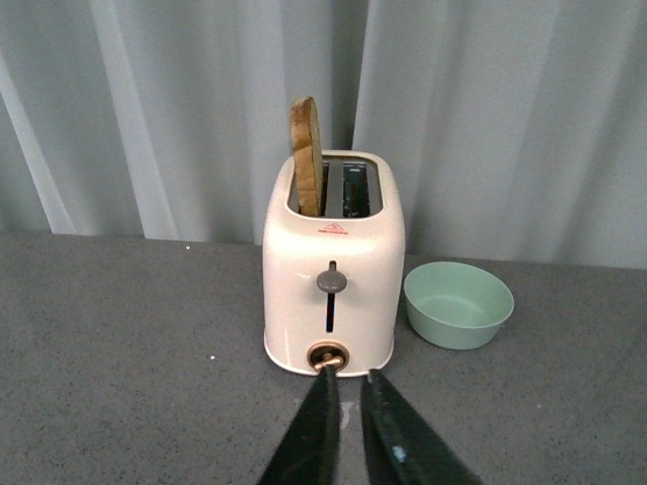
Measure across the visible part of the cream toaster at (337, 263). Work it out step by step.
Actual size ~ 12.2 cm
Opposite edges: (263, 263), (403, 263)
Size in pixels = 403 - 263 = 140 px
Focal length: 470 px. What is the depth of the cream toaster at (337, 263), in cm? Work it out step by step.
Distance = focal length * actual size / size in pixels = 470 * 12.2 / 140 = 41.0 cm
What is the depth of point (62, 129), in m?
0.62
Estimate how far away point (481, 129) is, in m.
0.56
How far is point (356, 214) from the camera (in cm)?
44.6
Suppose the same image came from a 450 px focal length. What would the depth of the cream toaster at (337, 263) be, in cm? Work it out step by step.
Distance = focal length * actual size / size in pixels = 450 * 12.2 / 140 = 39.2 cm
